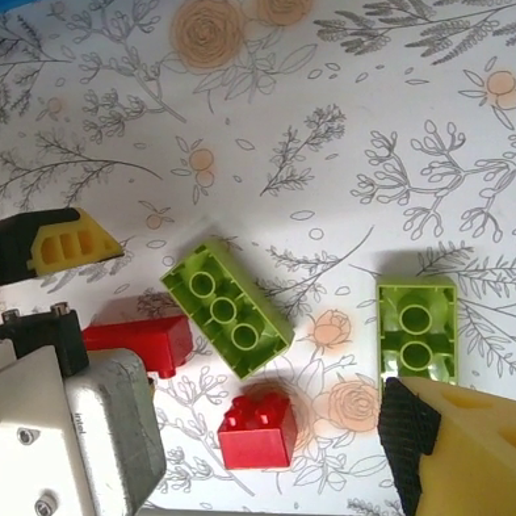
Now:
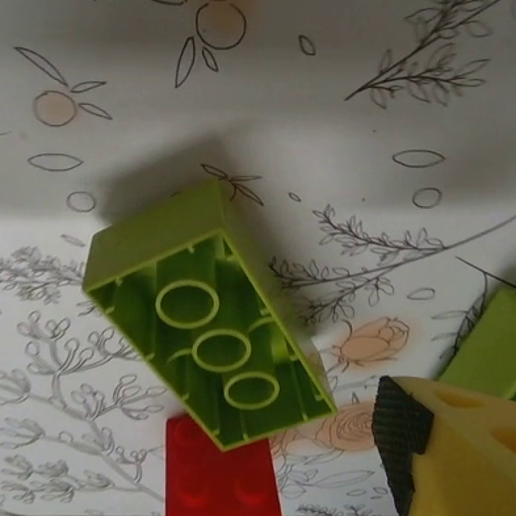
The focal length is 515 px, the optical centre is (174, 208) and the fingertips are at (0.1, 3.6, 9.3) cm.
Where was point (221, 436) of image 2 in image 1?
[237, 370]
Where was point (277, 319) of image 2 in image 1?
[249, 298]
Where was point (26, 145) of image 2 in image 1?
[145, 238]
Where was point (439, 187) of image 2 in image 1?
[318, 227]
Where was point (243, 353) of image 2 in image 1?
[233, 311]
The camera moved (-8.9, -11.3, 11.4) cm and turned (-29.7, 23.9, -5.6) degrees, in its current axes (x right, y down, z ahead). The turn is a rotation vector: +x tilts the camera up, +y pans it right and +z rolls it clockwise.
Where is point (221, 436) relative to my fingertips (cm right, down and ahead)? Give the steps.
Match in image 1: (237, 370)
Lens distortion: small
Corrected for the turn = (237, 370) rotated by (29.7, -23.9, 5.6) degrees = (11, 88)
Parallax in y = 88 - 436 = -348 px
Pixels from centre = 88 - 208 = -120 px
Depth = (focal length * move down - pixels from centre * move ahead) / parallax = (515 * (-11.3) - (-120) * 11.4) / (-348) = (-5819.5 - (-1368)) / (-348) = -4451.5 / (-348) = 12.8 cm
Right of the camera = (x - centre x) * depth / focal length = (221 - 174) * 12.8 / 515 = 1.2 cm
Down from the camera = (y - centre y) * depth / focal length = (436 - 208) * 12.8 / 515 = 5.7 cm
Offset = (right, down, depth) - fingertips = (1.2, 5.7, 12.8) - (0.1, 3.6, 9.3) = (1.1, 2.1, 3.5) cm
Is that point where the fingertips would close? no
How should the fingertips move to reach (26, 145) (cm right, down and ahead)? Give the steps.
Match in image 1: (145, 238)
Lens distortion: small
Corrected for the turn = (145, 238) rotated by (29.7, -23.9, 5.6) degrees = (-103, -84)
Parallax in y = -84 - 145 = -229 px
Pixels from centre = -84 - 208 = -292 px
Depth = (focal length * move down - pixels from centre * move ahead) / parallax = (515 * (-11.3) - (-292) * 11.4) / (-229) = (-5819.5 - (-3328.8)) / (-229) = -2490.7 / (-229) = 10.9 cm
Right of the camera = (x - centre x) * depth / focal length = (26 - 174) * 10.9 / 515 = -3.1 cm
Down from the camera = (y - centre y) * depth / focal length = (145 - 208) * 10.9 / 515 = -1.3 cm
Offset = (right, down, depth) - fingertips = (-3.1, -1.3, 10.9) - (0.1, 3.6, 9.3) = (-3.2, -4.9, 1.6) cm
Is that point where the fingertips would close? no
